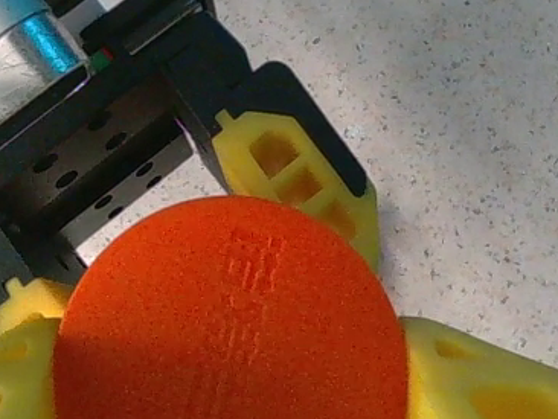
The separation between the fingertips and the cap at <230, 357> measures 16 millimeters.
